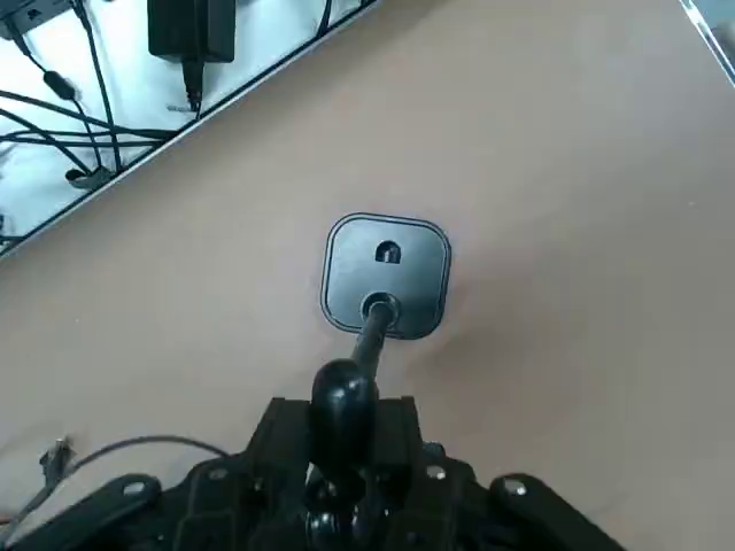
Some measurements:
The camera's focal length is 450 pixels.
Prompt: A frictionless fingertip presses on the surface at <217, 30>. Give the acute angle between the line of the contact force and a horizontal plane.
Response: 20 degrees

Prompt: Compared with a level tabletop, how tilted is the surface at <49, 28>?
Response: 0 degrees

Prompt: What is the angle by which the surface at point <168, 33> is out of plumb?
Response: 65 degrees

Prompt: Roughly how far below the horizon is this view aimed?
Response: 87 degrees

